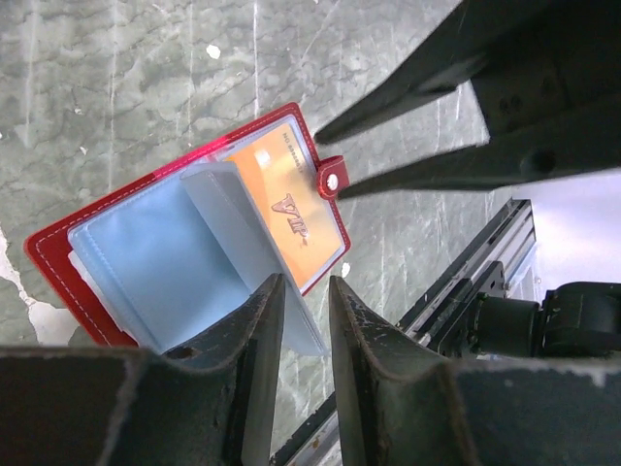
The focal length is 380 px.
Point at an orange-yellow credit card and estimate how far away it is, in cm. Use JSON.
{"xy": [277, 174], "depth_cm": 21.1}
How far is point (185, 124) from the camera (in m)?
0.182
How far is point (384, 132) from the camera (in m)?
0.306
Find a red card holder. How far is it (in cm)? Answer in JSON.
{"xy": [49, 248], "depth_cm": 13.4}
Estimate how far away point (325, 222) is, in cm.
24.0
